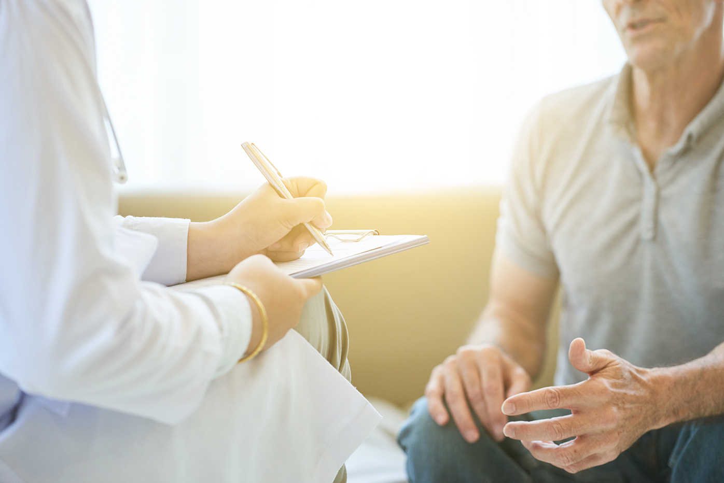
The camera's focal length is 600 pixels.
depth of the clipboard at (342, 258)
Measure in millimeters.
543 millimeters.
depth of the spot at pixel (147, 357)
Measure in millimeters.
418 millimeters.
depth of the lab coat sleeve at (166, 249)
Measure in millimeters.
602 millimeters.
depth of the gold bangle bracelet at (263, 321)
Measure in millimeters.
483 millimeters.
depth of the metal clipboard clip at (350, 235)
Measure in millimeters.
645 millimeters.
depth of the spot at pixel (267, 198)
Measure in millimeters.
617 millimeters.
